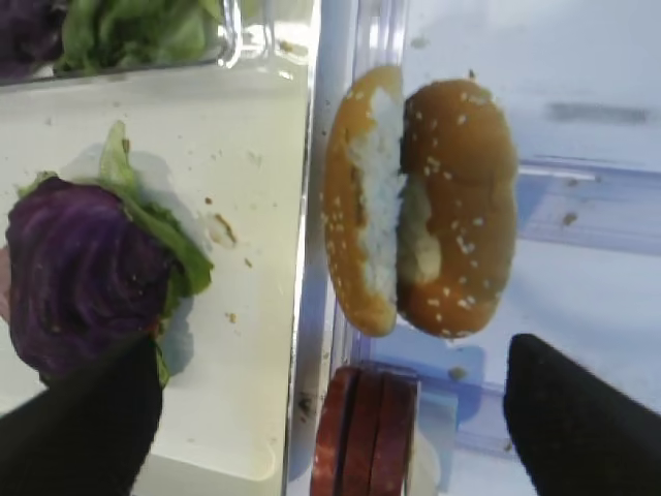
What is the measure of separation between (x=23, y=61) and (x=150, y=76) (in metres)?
0.064

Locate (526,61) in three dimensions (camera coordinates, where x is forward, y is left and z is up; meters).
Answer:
(0.210, -0.080, 0.071)

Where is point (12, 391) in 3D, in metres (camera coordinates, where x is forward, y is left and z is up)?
(0.322, 0.203, -0.100)

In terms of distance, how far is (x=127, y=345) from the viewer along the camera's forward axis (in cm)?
10.9

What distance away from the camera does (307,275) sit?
0.251 m

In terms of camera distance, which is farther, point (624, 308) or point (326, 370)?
point (326, 370)

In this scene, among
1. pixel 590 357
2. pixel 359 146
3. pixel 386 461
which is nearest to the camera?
pixel 359 146

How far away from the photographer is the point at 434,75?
0.220m

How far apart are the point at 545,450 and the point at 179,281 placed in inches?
7.77

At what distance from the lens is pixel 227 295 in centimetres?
26.7

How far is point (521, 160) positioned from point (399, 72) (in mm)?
93

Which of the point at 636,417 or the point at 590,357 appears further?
the point at 590,357

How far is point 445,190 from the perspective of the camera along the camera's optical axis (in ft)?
0.494

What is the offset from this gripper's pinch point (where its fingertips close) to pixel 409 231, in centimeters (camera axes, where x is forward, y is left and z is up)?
(4.0, -2.4, 3.3)

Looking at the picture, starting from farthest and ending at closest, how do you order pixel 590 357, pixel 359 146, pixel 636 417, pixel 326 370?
pixel 326 370 > pixel 590 357 > pixel 359 146 > pixel 636 417

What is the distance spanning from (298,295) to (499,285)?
121mm

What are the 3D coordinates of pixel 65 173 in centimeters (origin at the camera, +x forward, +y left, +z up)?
(27.5, 14.5, 3.2)

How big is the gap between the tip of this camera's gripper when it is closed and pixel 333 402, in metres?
0.098

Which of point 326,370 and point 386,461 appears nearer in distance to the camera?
point 386,461

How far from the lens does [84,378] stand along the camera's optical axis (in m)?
0.095

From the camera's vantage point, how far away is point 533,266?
227 mm

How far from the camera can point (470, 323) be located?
160 mm

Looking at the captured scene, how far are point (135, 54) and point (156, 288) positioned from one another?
0.343 ft

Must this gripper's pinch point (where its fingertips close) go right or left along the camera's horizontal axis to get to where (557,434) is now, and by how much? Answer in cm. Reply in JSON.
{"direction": "right", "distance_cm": 4.2}

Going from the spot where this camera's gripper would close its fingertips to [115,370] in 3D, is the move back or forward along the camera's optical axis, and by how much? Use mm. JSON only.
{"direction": "back", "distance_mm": 22}

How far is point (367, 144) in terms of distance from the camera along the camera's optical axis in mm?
145
